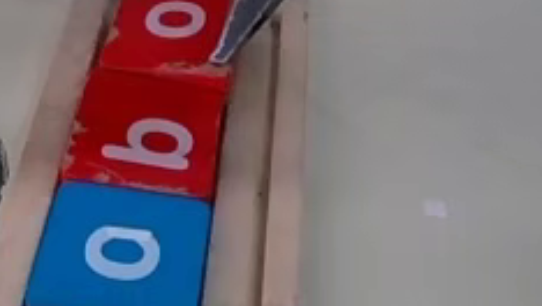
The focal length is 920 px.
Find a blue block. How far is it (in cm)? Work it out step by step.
Pixel: (123, 253)
Edge pixels: (41, 243), (201, 267)
Span in the image = sqrt((201 - 41)^2 + (267 - 243)^2) = 162 px
Actual span: about 3.1 cm
Distance = focal length * actual span / span in the image = 920 * 3.1 / 162 = 17.6 cm
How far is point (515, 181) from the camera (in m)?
0.22
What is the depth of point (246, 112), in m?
0.21
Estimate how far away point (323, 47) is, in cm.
24.0
